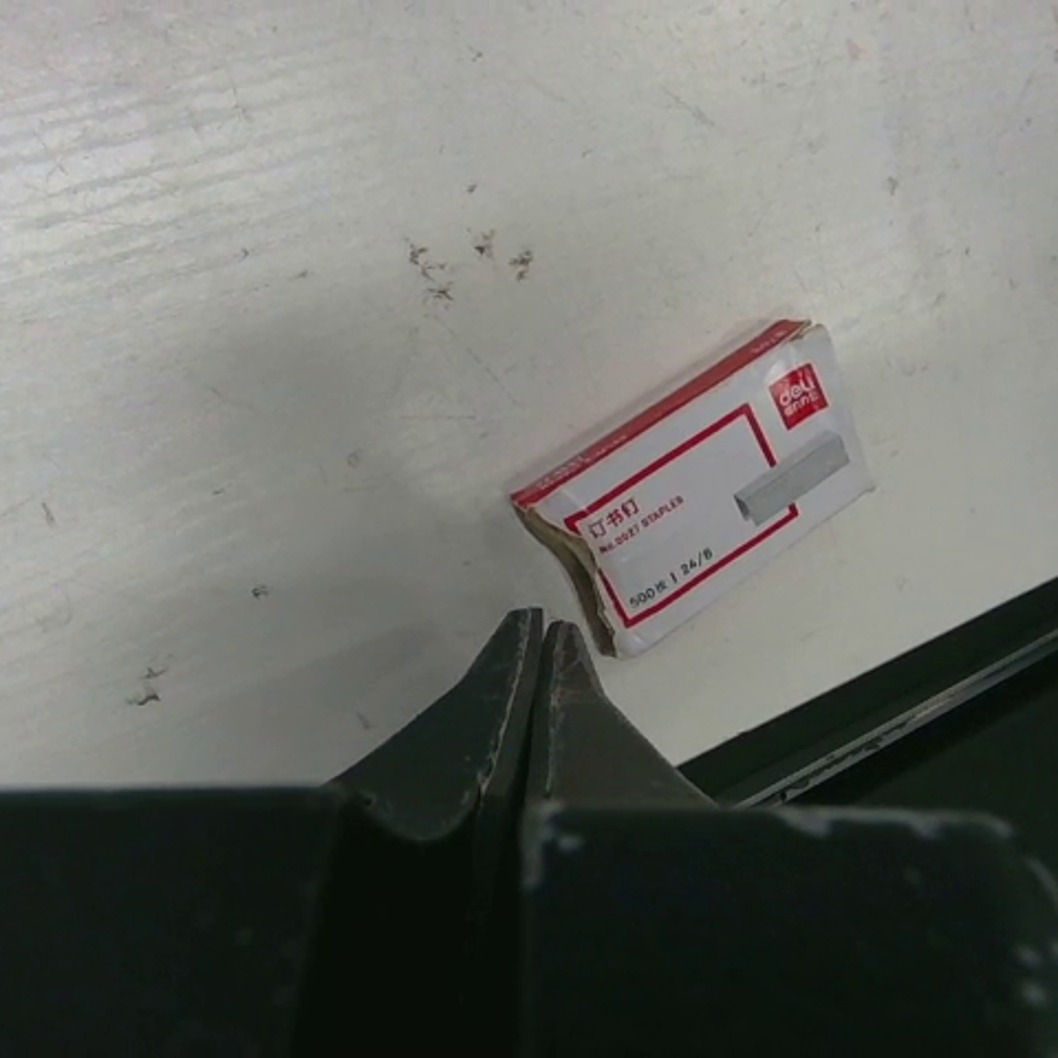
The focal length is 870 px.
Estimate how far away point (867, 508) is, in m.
0.195
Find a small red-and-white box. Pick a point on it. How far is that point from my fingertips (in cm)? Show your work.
Where the fingertips would meet: at (543, 638), depth ≈ 14.9 cm
Small red-and-white box: at (668, 508), depth ≈ 16.5 cm
Ahead = object depth − fingertip depth = 16.5 − 14.9 = 1.6 cm
Right of the fingertips ≈ 2.3 cm
Down from the fingertips ≈ -2.3 cm
Total distance = √(ahead² + right² + down²) = √(1.6² + 2.3² + (-2.3)²) = 3.6 cm
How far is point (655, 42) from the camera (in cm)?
15.4
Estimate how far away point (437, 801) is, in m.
0.073
